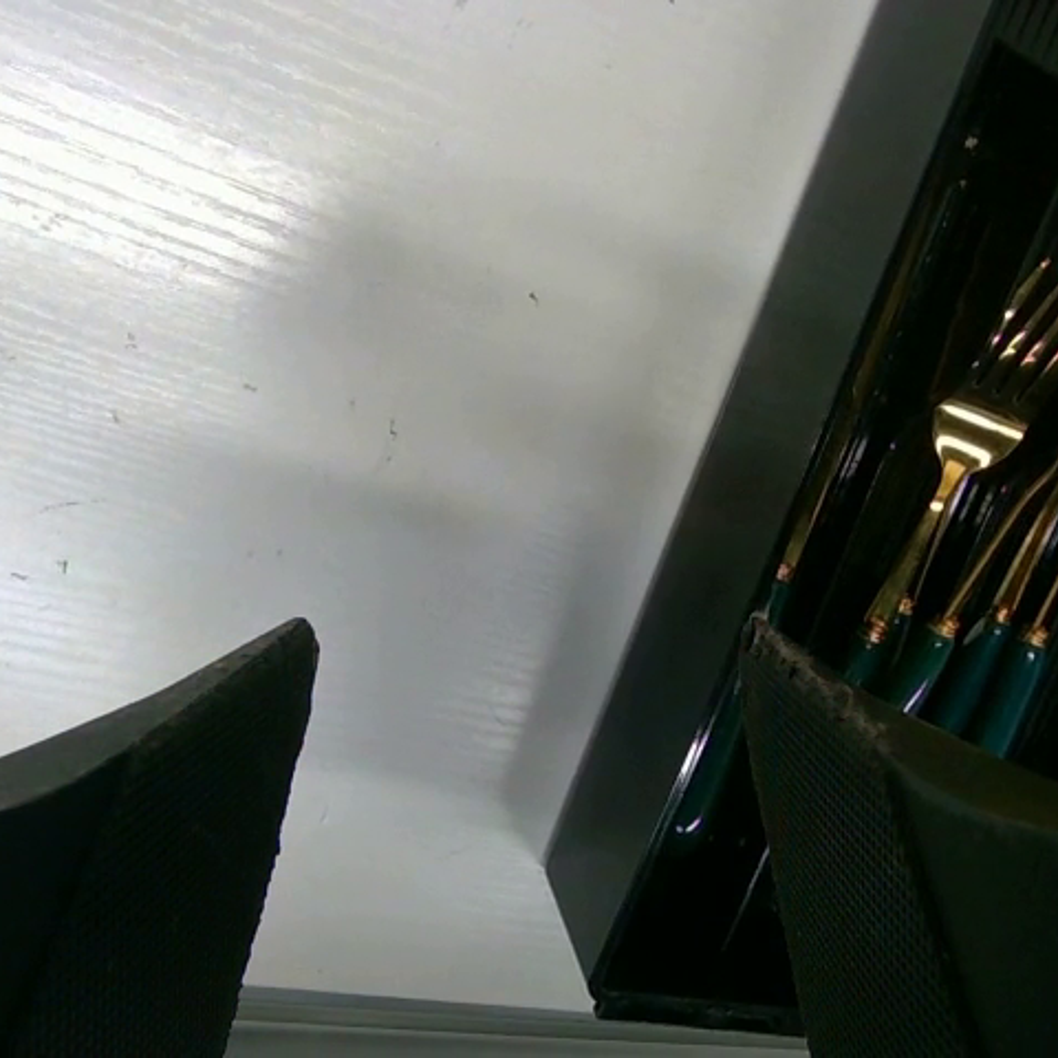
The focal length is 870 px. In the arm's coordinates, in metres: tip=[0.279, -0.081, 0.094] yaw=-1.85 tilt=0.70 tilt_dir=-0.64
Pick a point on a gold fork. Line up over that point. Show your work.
Gold fork: at (981, 424)
Spot straight below the gripper: (444, 526)
Gap right in the image ≈ 0.133 m
Gap up in the image ≈ 0.028 m
Image right, in the arm's axes = (cos(yaw), sin(yaw)) = (cos(-1.85), sin(-1.85)) = (-0.276, -0.961)
Image up, in the arm's axes = (-sin(yaw), cos(yaw)) = (0.961, -0.276)
Move = gap right · image right + gap up · image up = 0.133 · (-0.276, -0.961) + 0.028 · (0.961, -0.276) = (-0.010, -0.136) m
Target = tip + move = (0.279, -0.081) + (-0.010, -0.136) = (0.269, -0.217) m
Distance to move = √((-0.010)² + (-0.136)²) = 0.136 m
Lined up already (within 0.02 m)? 0.136 ≥ 0.02, so no
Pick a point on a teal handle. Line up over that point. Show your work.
Teal handle: at (981, 651)
Spot straight below the gripper: (444, 526)
Gap right in the image ≈ 0.162 m
Gap up in the image ≈ -0.045 m
Image right, in the arm's axes = (cos(yaw), sin(yaw)) = (cos(-1.85), sin(-1.85)) = (-0.276, -0.961)
Image up, in the arm's axes = (-sin(yaw), cos(yaw)) = (0.961, -0.276)
Move = gap right · image right + gap up · image up = 0.162 · (-0.276, -0.961) + (-0.045) · (0.961, -0.276) = (-0.088, -0.143) m
Target = tip + move = (0.279, -0.081) + (-0.088, -0.143) = (0.191, -0.224) m
Distance to move = √((-0.088)² + (-0.143)²) = 0.168 m
Lined up already (within 0.02 m)? 0.168 ≥ 0.02, so no
